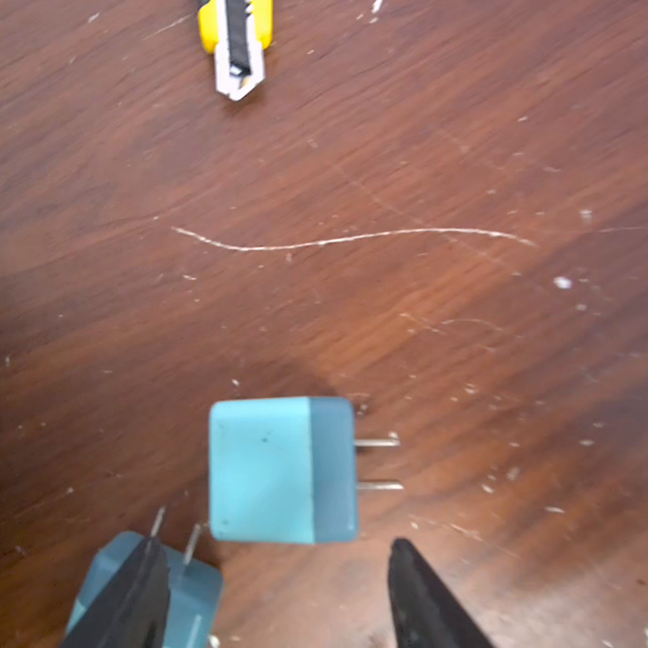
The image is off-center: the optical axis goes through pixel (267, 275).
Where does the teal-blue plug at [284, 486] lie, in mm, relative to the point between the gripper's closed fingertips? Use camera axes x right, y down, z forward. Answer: (4, -2, 28)
